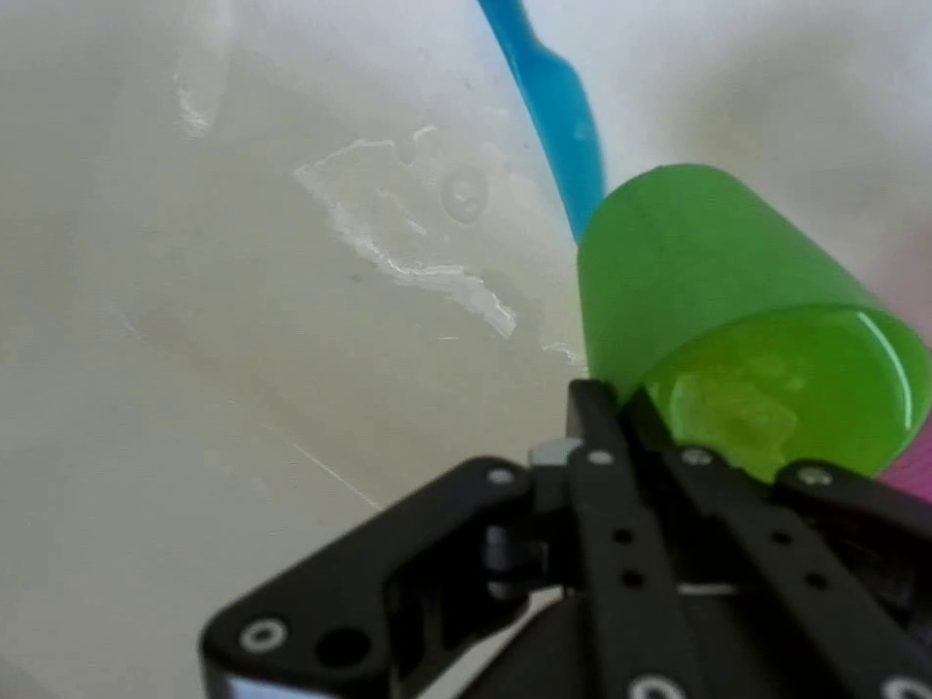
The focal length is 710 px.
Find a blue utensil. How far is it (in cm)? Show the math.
Pixel: (548, 79)
Edges: (532, 120), (585, 98)
Size in the image = sqrt((585 - 532)^2 + (120 - 98)^2) = 57 px
Real size: about 2.2 cm
Distance from the camera = focal length * real size / size in the image = 710 * 2.2 / 57 = 27.4 cm
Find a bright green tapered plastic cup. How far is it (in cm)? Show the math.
Pixel: (767, 396)
Edges: (592, 217), (887, 462)
Size in the image = sqrt((887 - 592)^2 + (462 - 217)^2) = 383 px
Real size: about 10.1 cm
Distance from the camera = focal length * real size / size in the image = 710 * 10.1 / 383 = 18.7 cm
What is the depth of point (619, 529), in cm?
9.9
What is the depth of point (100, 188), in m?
0.33
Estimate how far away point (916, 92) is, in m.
0.25
